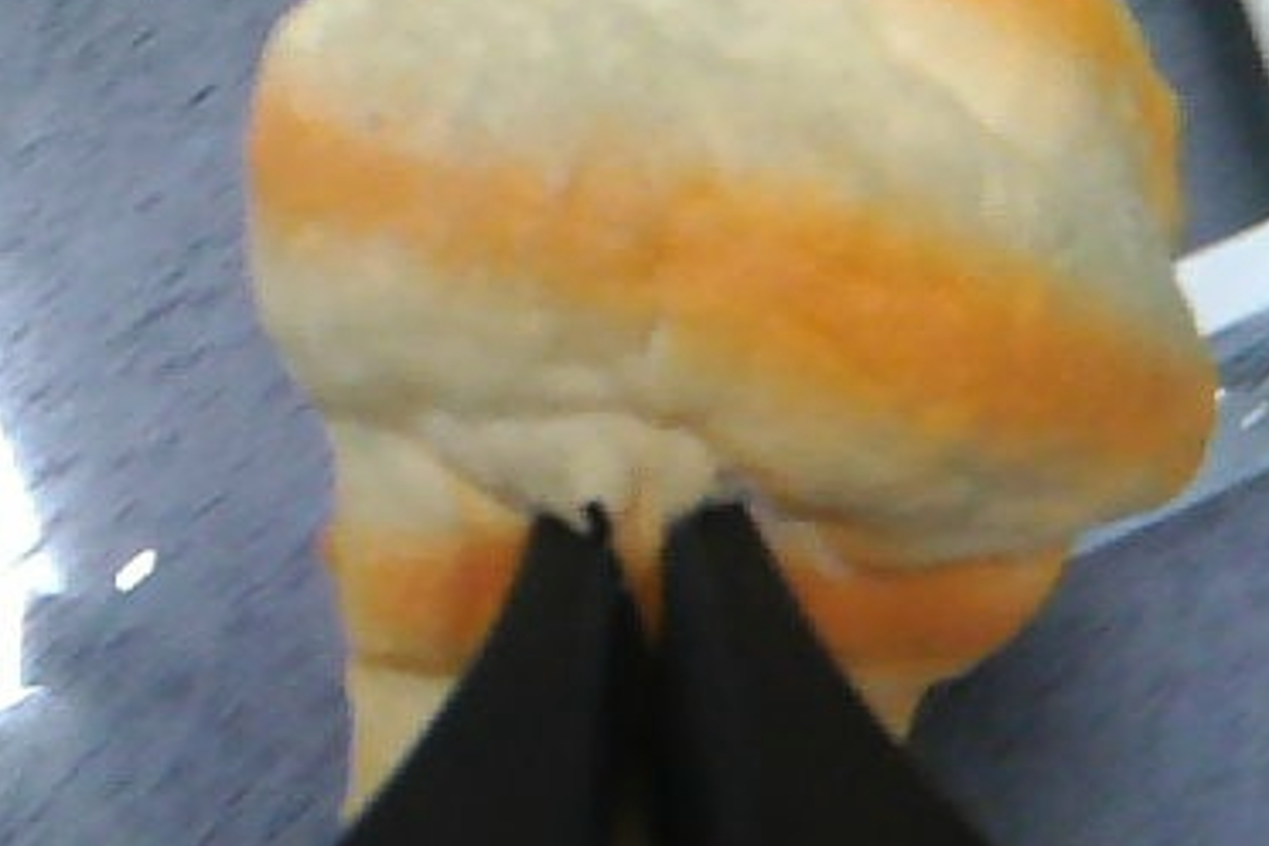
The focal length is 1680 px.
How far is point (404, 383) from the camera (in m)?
0.115
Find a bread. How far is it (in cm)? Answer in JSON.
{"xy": [721, 86], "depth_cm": 11.5}
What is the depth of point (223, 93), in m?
0.265
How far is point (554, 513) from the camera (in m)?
0.112
